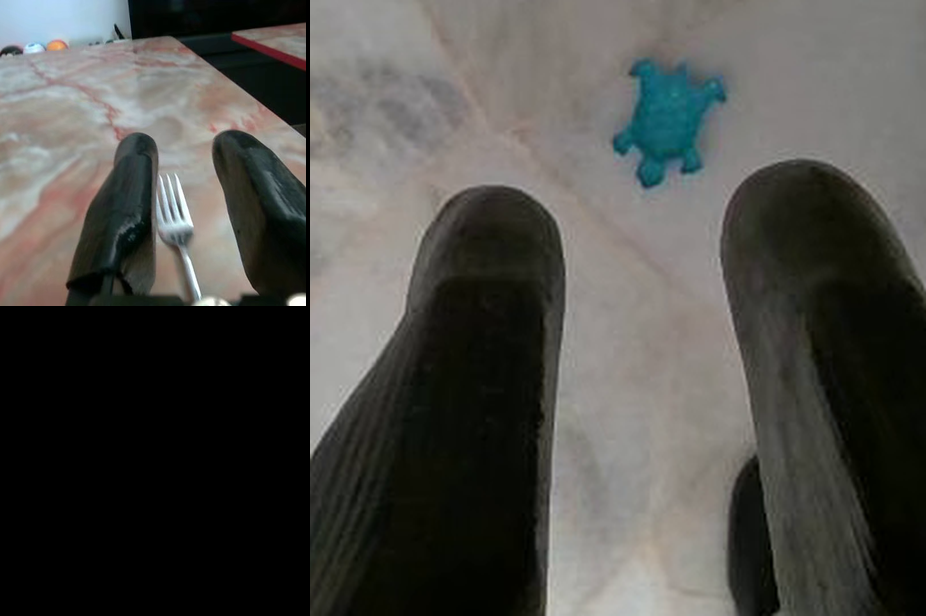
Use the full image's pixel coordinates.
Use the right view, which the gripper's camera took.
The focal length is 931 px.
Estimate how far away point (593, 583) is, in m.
0.606
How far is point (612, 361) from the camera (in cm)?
62.0
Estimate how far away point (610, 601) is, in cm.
60.4
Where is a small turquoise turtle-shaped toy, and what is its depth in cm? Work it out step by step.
Position in the image: (666, 117)
Endpoints: (651, 188), (683, 64)
Span in the image = sqrt((683 - 651)**2 + (188 - 64)**2) = 128 px
Real span ~ 8.7 cm
Depth = focal length * real span / span in the image = 931 * 8.7 / 128 = 63.3 cm
